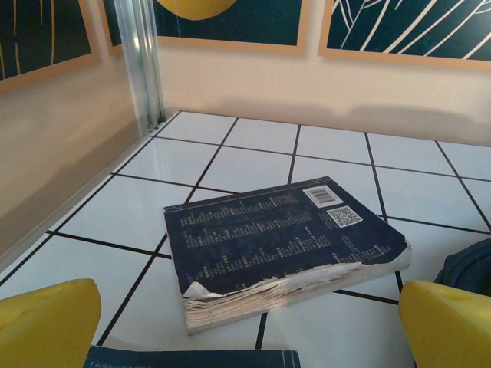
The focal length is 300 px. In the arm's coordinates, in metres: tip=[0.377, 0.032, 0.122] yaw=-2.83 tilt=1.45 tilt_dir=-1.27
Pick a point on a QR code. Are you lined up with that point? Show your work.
QR code: pixel (344, 216)
Spot straight below the gripper: below the image
Gap right in the image ≈ 0.096 m
Gap up in the image ≈ 0.161 m
Image right, in the arm's axes = (cos(yaw), sin(yaw)) = (cos(-2.83), sin(-2.83)) = (-0.952, -0.307)
Image up, in the arm's axes = (-sin(yaw), cos(yaw)) = (0.307, -0.952)
Move = gap right × image right + gap up × image up = 0.096 × (-0.952, -0.307) + 0.161 × (0.307, -0.952) = (-0.042, -0.183) m
Target = tip + move = (0.377, 0.032) + (-0.042, -0.183) = (0.335, -0.151) m
Distance to move = √((-0.042)² + (-0.183)²) = 0.188 m
Lined up (within 0.02 m)? 0.188 ≥ 0.02, so no
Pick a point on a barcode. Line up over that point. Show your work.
Barcode: pixel (323, 195)
Spot straight below the gripper: below the image
Gap right in the image ≈ 0.083 m
Gap up in the image ≈ 0.196 m
Image right, in the arm's axes = (cos(yaw), sin(yaw)) = (cos(-2.83), sin(-2.83)) = (-0.952, -0.307)
Image up, in the arm's axes = (-sin(yaw), cos(yaw)) = (0.307, -0.952)
Move = gap right × image right + gap up × image up = 0.083 × (-0.952, -0.307) + 0.196 × (0.307, -0.952) = (-0.019, -0.212) m
Target = tip + move = (0.377, 0.032) + (-0.019, -0.212) = (0.358, -0.180) m
Distance to move = √((-0.019)² + (-0.212)²) = 0.213 m
Lined up to begin with (within 0.02 m)? 0.213 ≥ 0.02, so no
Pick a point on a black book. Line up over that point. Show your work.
Black book: pixel (284, 245)
Spot straight below the gripper: below the image
Gap right in the image ≈ 0.035 m
Gap up in the image ≈ 0.123 m
Image right, in the arm's axes = (cos(yaw), sin(yaw)) = (cos(-2.83), sin(-2.83)) = (-0.952, -0.307)
Image up, in the arm's axes = (-sin(yaw), cos(yaw)) = (0.307, -0.952)
Move = gap right × image right + gap up × image up = 0.035 × (-0.952, -0.307) + 0.123 × (0.307, -0.952) = (0.004, -0.128) m
Target = tip + move = (0.377, 0.032) + (0.004, -0.128) = (0.381, -0.096) m
Distance to move = √(0.004² + (-0.128)²) = 0.128 m
Lined up to begin with (within 0.02 m)? 0.128 ≥ 0.02, so no
